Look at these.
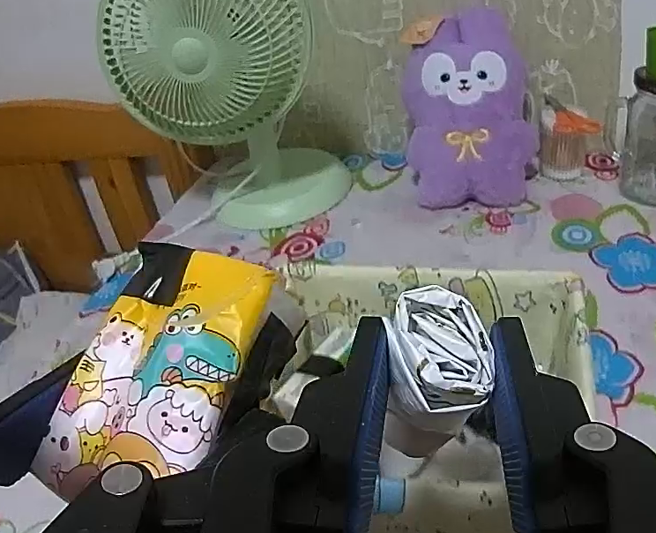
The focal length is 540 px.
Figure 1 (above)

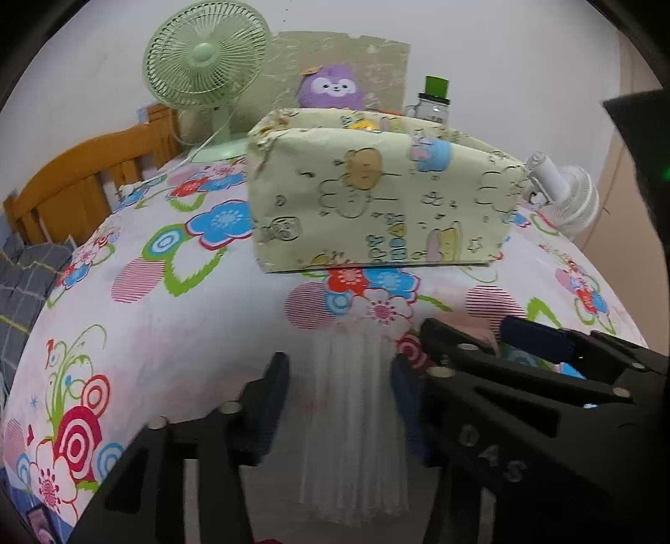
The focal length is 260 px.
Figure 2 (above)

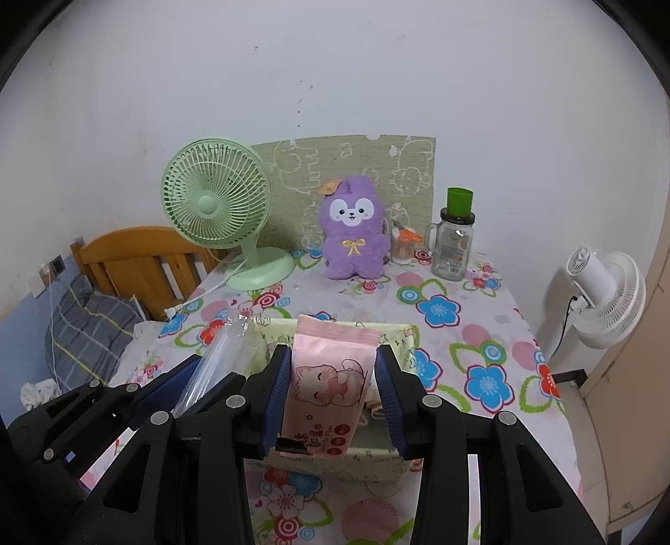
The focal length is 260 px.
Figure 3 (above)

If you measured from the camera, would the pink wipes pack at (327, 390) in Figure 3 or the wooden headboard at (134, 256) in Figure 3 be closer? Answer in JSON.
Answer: {"answer": "pink wipes pack"}
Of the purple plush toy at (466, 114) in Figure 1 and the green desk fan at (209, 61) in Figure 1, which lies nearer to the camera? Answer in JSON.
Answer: {"answer": "green desk fan"}
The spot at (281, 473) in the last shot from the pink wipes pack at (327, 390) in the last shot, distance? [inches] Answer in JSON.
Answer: {"answer_in": 8.0}
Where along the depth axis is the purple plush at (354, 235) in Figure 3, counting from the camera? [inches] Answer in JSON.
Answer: {"answer_in": 19.7}
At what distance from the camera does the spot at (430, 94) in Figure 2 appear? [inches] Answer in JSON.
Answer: {"answer_in": 15.6}
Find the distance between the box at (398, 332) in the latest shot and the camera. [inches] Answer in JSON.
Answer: {"answer_in": 11.0}
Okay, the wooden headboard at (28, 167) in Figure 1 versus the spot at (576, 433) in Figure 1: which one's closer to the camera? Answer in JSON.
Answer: {"answer": "spot at (576, 433) in Figure 1"}
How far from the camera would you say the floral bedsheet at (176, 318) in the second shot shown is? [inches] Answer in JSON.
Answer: {"answer_in": 5.7}
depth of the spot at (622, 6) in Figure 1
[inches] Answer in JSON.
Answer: {"answer_in": 19.6}
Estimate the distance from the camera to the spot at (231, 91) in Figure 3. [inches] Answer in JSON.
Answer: {"answer_in": 17.4}
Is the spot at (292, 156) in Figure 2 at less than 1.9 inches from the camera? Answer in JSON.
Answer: {"answer": false}
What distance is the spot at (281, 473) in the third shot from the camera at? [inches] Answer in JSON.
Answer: {"answer_in": 9.0}
